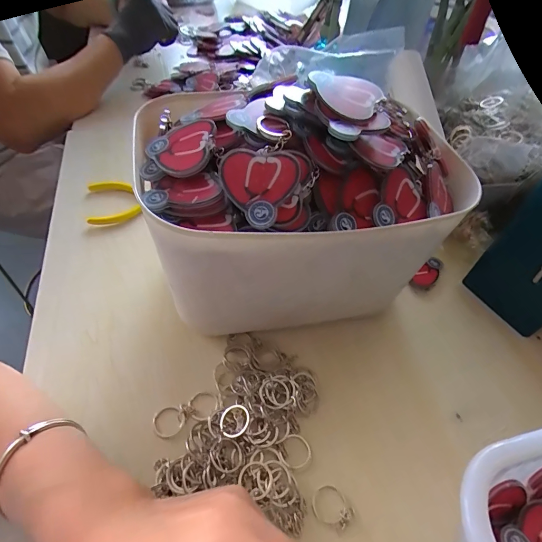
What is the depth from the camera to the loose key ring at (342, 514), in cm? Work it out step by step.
Opposite edges: (315, 491), (348, 525)
Physical size across the view ~ 3.4 cm
Size in the image = sqrt((348 - 315)**2 + (525 - 491)**2) = 47 px
Focal length ~ 360 px
Depth = focal length * physical size / size in the image = 360 * 3.4 / 47 = 26.0 cm
